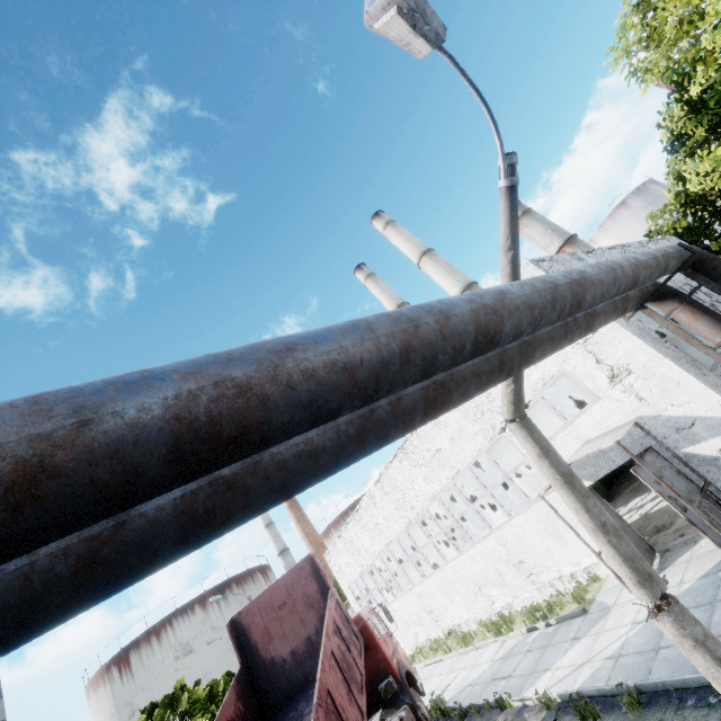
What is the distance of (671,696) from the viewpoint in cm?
583

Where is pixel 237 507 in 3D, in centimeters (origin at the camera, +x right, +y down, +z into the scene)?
(-80, 95, 234)

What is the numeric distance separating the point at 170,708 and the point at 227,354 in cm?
6032

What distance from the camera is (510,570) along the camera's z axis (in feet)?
46.5

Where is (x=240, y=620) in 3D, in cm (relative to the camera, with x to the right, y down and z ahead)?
(-352, 762, 1058)

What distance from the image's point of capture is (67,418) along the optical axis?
52.4 inches

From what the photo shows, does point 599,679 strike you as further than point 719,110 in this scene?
No

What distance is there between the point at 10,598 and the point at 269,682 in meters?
11.0

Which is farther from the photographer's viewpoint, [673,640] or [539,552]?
[539,552]

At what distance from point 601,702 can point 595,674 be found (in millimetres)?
947

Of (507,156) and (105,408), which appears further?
(507,156)

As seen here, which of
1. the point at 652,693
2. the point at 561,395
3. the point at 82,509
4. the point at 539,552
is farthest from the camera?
the point at 561,395

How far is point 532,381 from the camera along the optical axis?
11.6 meters

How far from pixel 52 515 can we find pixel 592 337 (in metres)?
11.5

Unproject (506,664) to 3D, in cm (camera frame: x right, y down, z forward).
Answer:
(451, 940, 1116)

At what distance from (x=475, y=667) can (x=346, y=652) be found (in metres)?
7.39

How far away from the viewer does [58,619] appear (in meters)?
1.82

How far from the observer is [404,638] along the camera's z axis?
21719mm

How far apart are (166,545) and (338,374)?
1.41 m

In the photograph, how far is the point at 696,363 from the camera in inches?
360

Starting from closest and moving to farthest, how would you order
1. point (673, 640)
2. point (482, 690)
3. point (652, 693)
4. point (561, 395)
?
1. point (673, 640)
2. point (652, 693)
3. point (482, 690)
4. point (561, 395)

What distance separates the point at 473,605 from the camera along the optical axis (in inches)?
643

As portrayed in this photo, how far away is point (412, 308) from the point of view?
8.77ft
